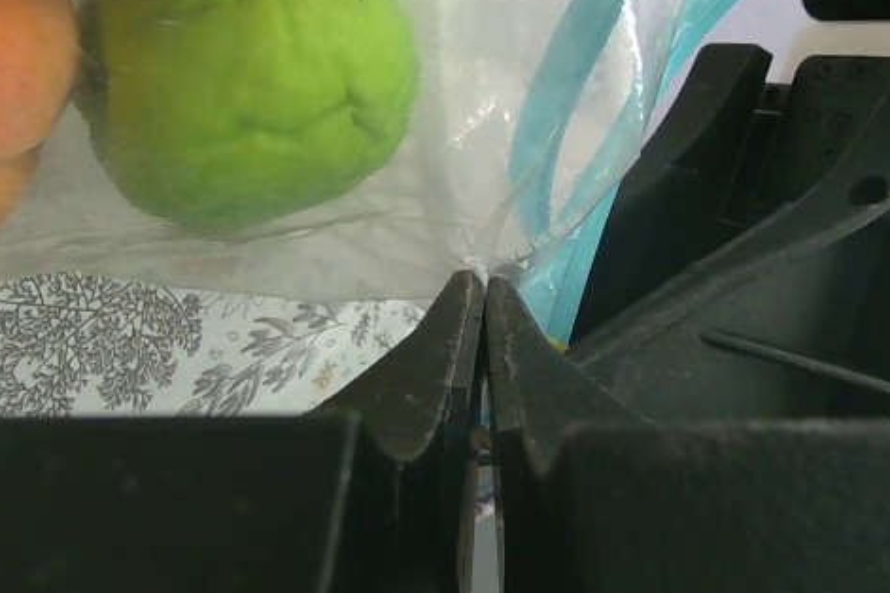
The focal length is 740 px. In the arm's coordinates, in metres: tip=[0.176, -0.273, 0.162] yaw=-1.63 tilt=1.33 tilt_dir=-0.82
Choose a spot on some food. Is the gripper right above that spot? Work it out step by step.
Food: at (242, 99)
Where the gripper would land: (11, 255)
Gap right in the image ≈ -0.021 m, after correcting for the viewing angle (in raw pixels, the point is right of the landing spot)
Gap up in the image ≈ 0.038 m
Image right, in the arm's axes = (cos(yaw), sin(yaw)) = (cos(-1.63), sin(-1.63)) = (-0.059, -0.998)
Image up, in the arm's axes = (-sin(yaw), cos(yaw)) = (0.998, -0.059)
Move = gap right × image right + gap up × image up = -0.021 × (-0.059, -0.998) + 0.038 × (0.998, -0.059) = (0.039, 0.019) m
New position = tip + move = (0.176, -0.273) + (0.039, 0.019) = (0.215, -0.254) m
Length of the move = √(0.039² + 0.019²) = 0.043 m
Lined up (within 0.02 m)? 0.043 ≥ 0.02, so no
